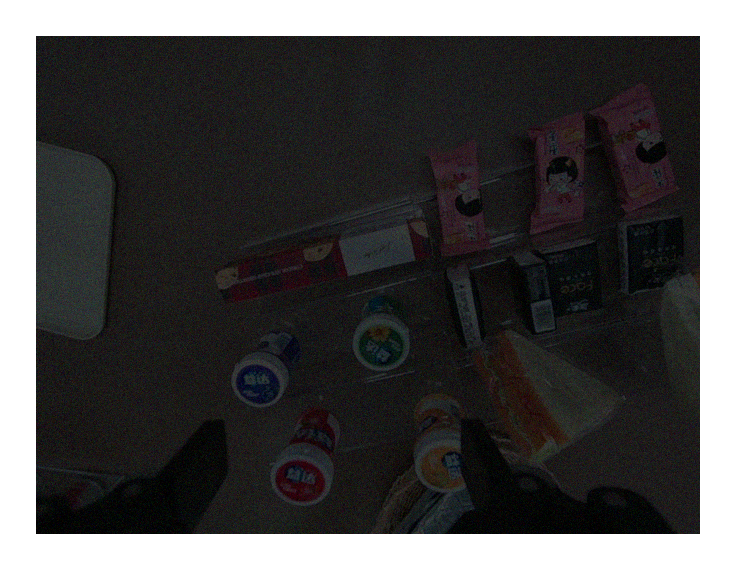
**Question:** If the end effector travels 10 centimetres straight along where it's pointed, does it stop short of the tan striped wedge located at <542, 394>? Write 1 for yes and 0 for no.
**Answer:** 1

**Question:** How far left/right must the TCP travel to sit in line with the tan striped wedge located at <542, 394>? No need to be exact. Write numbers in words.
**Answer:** right fifteen centimetres

